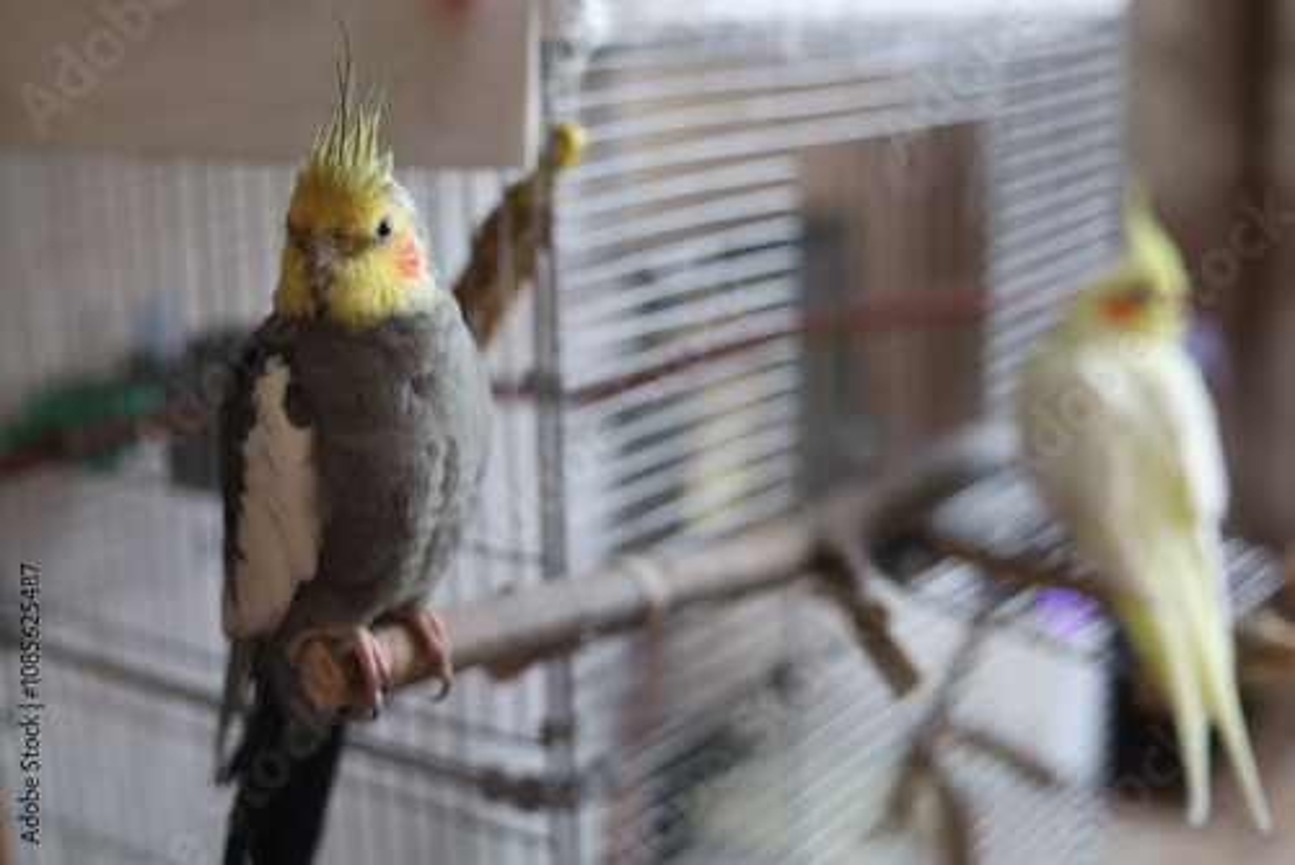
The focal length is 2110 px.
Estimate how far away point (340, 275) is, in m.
0.53
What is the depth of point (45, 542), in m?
0.85
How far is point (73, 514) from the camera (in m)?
0.85
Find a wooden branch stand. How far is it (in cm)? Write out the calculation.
Pixel: (682, 581)
Edges: (304, 685), (1003, 457)
Size in the image = √((1003 - 304)² + (685 - 457)²) = 735 px
Actual size ≈ 28.0 cm
Depth = focal length × actual size / size in the image = 2110 × 28.0 / 735 = 80.4 cm
